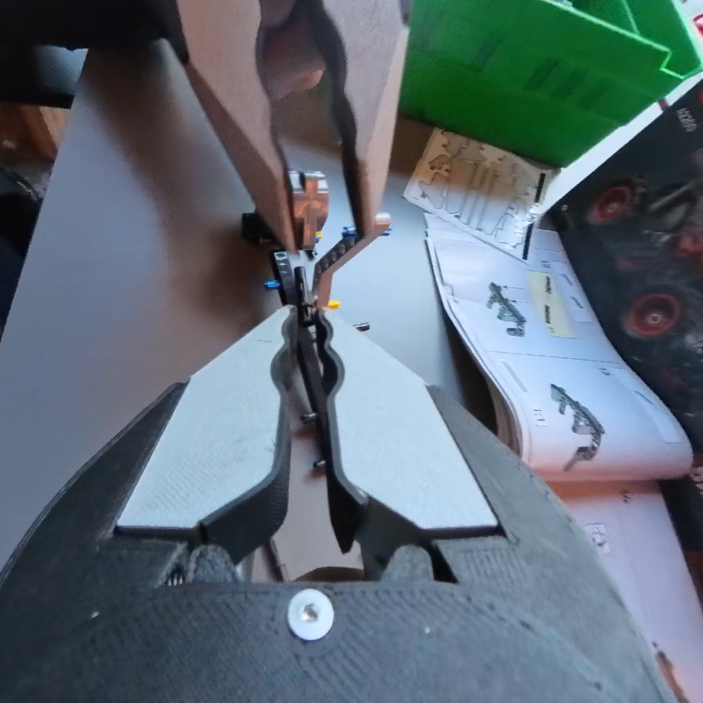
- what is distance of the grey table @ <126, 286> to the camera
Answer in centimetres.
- It's roughly 19.5 centimetres from the lens.
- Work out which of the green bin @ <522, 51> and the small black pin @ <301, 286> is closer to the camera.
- The small black pin is nearer.
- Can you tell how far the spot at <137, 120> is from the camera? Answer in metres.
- The spot at <137, 120> sits about 0.236 metres away.
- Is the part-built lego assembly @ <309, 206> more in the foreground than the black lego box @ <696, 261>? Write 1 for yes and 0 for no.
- 1
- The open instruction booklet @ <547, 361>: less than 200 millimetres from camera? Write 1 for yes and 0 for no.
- 0
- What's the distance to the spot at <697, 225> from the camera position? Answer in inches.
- 10.0 inches.
